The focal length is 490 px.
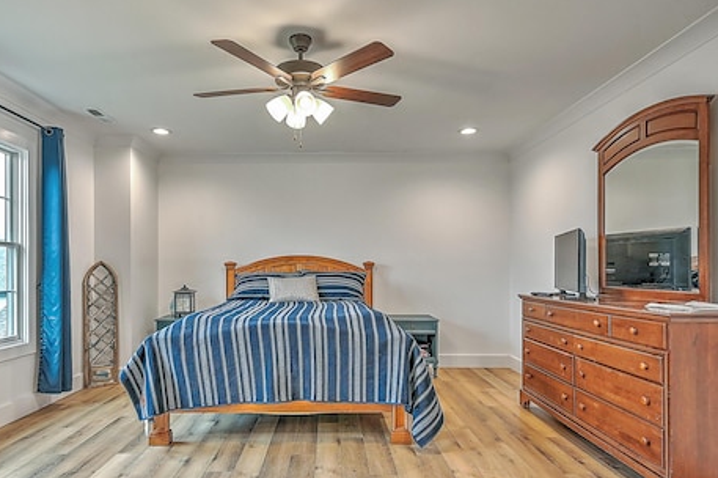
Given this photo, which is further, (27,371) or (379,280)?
(379,280)

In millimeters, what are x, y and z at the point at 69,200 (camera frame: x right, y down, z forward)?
(-2726, -357, 4473)

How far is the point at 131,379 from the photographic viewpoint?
305 centimetres

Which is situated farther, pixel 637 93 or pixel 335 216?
pixel 335 216

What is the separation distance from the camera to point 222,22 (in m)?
2.73

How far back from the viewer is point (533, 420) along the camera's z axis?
3.72 metres

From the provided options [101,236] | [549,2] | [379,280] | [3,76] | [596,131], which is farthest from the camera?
[379,280]

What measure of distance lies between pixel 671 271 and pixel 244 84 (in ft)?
10.1

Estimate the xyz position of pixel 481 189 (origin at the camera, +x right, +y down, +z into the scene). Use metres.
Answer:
(1.43, -0.57, 5.90)

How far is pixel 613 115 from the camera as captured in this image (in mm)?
3868

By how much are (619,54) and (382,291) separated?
336 centimetres

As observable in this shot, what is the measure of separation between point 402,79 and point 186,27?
5.04ft

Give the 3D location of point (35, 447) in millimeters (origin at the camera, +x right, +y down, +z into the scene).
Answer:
(-2111, 1357, 2969)

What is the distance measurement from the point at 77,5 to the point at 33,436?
277cm

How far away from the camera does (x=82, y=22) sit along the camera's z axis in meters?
2.70

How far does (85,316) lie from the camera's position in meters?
4.57

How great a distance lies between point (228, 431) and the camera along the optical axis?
11.1 ft

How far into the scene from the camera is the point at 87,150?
15.9 feet

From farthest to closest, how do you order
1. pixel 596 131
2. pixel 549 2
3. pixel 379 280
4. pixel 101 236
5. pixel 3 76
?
pixel 379 280
pixel 101 236
pixel 596 131
pixel 3 76
pixel 549 2

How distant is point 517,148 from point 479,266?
138 centimetres

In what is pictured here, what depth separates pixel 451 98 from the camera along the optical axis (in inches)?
158

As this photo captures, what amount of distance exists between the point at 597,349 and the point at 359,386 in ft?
4.85

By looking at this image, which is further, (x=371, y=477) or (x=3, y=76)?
(x=3, y=76)
